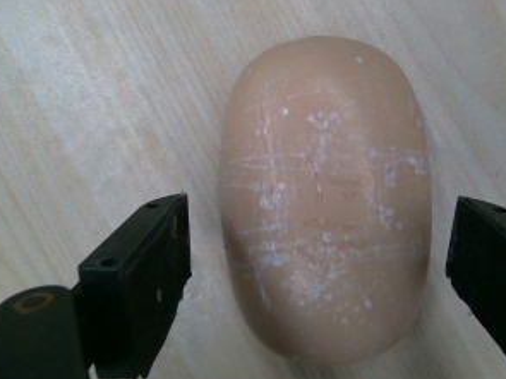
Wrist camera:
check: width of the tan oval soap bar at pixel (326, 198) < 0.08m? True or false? true
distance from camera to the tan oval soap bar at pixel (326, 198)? about 9.3cm
